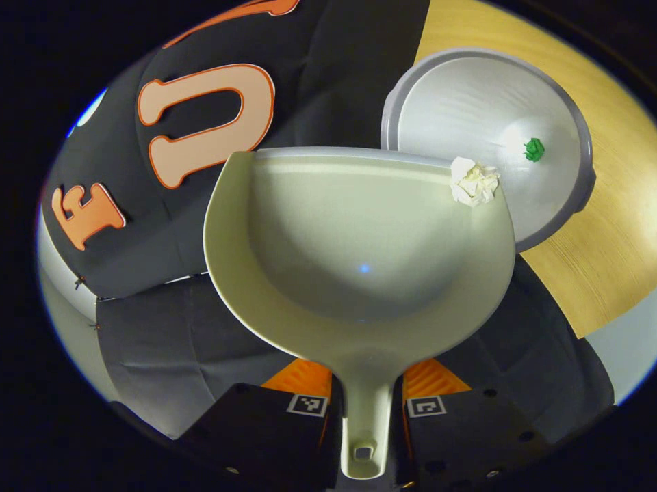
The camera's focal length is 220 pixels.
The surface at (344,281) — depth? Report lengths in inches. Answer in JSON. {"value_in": 5.7}
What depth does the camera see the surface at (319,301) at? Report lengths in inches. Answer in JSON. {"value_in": 5.6}
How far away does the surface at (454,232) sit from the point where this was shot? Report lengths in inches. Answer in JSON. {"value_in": 5.2}
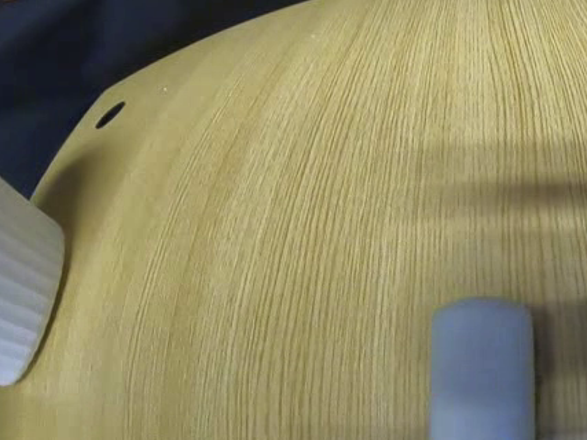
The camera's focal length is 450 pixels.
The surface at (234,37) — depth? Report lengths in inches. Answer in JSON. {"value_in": 20.3}
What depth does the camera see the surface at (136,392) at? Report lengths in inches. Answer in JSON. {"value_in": 9.7}
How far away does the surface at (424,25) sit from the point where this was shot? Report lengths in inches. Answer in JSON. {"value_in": 13.6}
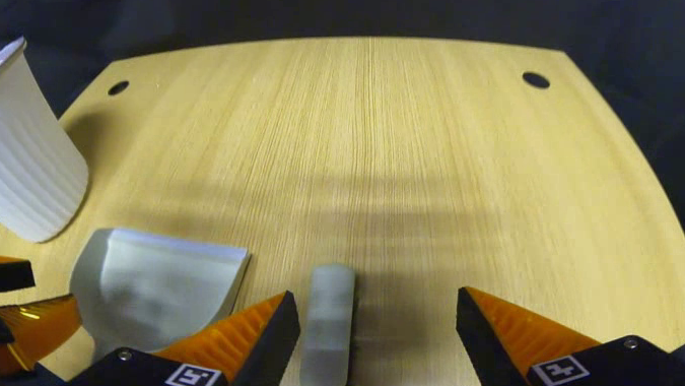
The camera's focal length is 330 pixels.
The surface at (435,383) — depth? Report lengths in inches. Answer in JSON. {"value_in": 8.9}
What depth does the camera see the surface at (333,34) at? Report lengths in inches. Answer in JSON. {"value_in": 21.8}
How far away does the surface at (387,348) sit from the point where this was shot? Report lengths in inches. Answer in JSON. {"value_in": 9.8}
